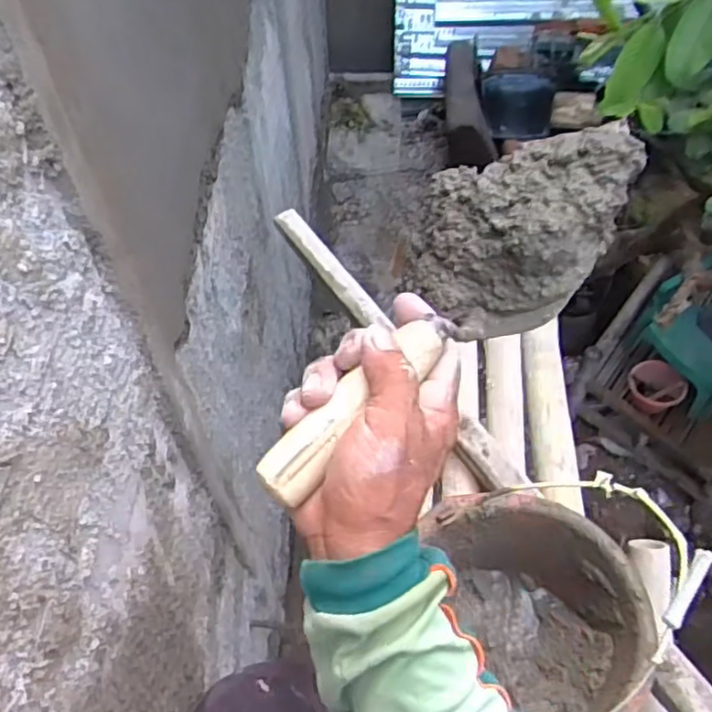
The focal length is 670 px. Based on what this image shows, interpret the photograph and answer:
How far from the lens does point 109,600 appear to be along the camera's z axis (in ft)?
3.683

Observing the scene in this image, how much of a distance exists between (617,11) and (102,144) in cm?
84.2

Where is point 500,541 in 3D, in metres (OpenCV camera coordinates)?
(0.184, 0.236, 0.860)

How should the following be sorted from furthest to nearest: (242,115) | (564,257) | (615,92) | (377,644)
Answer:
(242,115), (615,92), (564,257), (377,644)

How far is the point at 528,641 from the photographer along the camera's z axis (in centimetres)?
81.7

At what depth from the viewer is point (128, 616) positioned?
1206mm

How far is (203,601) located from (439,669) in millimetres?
1497

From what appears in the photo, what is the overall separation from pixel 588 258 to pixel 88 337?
2.810ft

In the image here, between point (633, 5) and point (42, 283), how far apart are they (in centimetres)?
96.9

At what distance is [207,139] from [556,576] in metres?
1.336

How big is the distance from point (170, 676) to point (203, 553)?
32.1 centimetres

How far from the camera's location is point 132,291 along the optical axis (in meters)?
1.180

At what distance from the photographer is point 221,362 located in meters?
1.911

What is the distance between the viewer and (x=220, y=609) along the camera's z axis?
182.5 centimetres

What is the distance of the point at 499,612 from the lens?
2.775ft

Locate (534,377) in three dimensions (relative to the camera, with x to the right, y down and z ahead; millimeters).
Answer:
(298, 36, 1130)

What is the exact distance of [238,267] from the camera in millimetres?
2125

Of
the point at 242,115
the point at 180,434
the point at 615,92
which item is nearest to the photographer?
the point at 615,92

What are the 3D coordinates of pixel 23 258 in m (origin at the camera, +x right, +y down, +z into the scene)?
(-0.418, -0.122, 0.847)

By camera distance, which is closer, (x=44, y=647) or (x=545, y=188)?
(x=545, y=188)

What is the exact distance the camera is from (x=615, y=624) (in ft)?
2.411

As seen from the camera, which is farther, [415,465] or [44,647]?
[44,647]

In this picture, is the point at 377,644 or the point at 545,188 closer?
the point at 377,644
